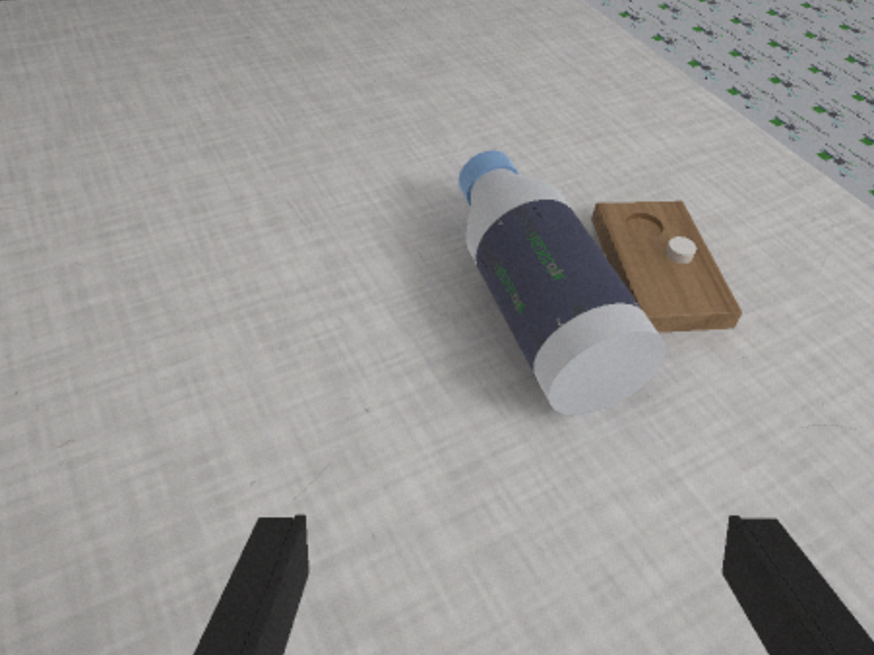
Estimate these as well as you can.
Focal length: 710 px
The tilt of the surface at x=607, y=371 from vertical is 0 deg.
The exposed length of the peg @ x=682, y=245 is 0.006 m.
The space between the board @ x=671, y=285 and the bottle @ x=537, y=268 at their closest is 0.018 m.
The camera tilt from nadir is 42 deg.
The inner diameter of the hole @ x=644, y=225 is 0.020 m.
